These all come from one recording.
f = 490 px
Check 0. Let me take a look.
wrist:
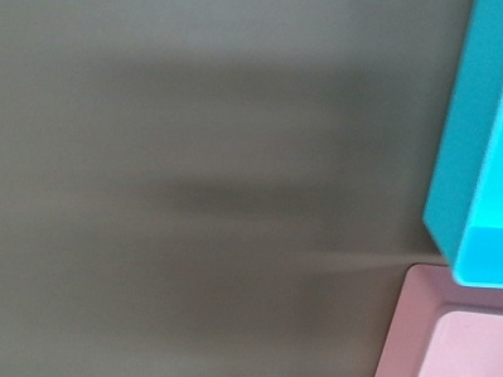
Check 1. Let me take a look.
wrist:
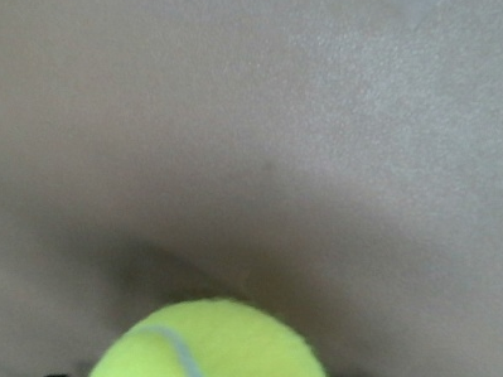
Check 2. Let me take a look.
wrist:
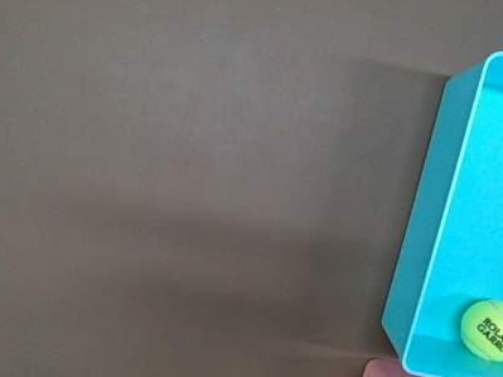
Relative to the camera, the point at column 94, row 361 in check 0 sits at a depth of 53.8cm.
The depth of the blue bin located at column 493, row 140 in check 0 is 36.7cm.
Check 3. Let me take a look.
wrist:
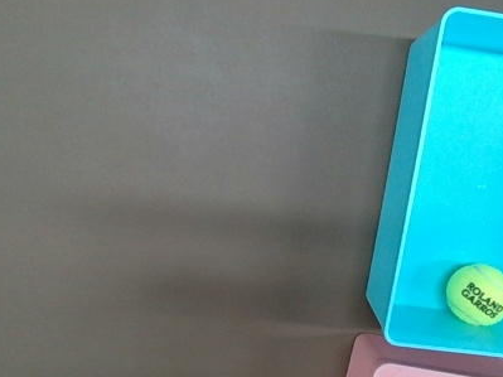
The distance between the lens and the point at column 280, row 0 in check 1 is 15.3cm.
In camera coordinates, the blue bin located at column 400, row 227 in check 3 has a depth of 48.7cm.
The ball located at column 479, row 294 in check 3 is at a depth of 53.5cm.
